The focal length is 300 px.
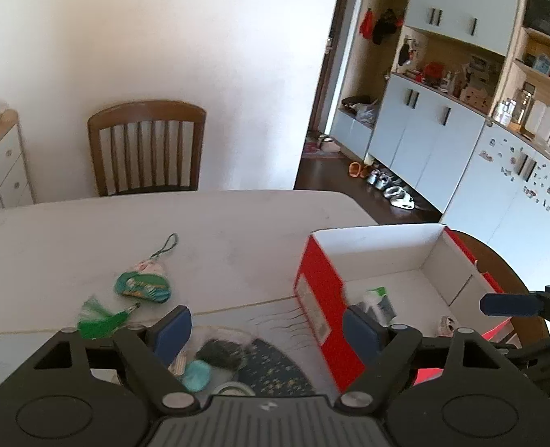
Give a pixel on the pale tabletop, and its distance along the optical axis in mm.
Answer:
(230, 227), 556 mm

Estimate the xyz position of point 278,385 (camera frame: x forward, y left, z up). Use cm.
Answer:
(33.0, -0.5, -19.3)

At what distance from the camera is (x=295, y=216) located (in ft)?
2.037

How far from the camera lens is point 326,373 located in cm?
35.4

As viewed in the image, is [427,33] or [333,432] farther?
[427,33]

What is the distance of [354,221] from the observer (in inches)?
25.66

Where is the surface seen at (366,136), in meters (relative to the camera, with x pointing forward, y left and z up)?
(2.728, -0.867, 0.827)

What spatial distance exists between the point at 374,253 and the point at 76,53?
116.6 centimetres

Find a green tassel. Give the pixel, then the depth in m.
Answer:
[98,321], 0.342 m

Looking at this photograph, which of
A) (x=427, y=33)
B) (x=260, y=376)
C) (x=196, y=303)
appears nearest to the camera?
(x=260, y=376)

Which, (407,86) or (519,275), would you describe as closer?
(519,275)

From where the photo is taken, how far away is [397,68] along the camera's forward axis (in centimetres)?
228.0

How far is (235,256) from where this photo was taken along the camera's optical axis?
499 mm

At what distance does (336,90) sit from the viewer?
2.928 meters

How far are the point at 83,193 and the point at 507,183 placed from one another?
7.740ft

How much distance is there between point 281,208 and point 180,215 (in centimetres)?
20.9

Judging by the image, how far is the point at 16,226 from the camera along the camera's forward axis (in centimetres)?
43.7

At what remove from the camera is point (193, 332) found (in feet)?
1.207

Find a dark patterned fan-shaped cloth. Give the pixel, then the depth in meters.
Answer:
(271, 369), 0.345 meters

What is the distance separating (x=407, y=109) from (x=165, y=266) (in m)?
2.388
